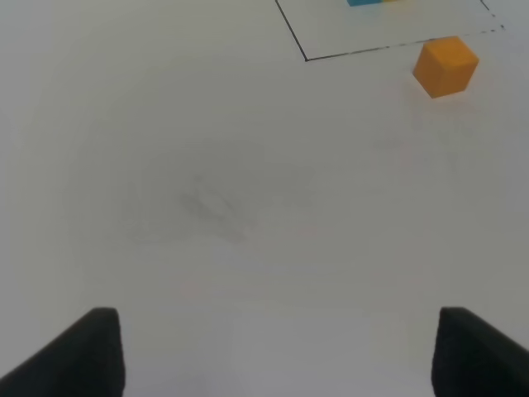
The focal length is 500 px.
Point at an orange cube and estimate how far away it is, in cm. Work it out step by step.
Pixel: (447, 64)
Endpoints: (423, 45), (465, 88)
Size in pixels = sqrt((465 - 423)**2 + (88 - 45)**2) = 60 px
True size ~ 5.9 cm
Distance = focal length * true size / size in pixels = 500 * 5.9 / 60 = 49.2 cm
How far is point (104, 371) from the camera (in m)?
0.109
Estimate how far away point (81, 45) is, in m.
0.512
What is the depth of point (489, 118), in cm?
48.7
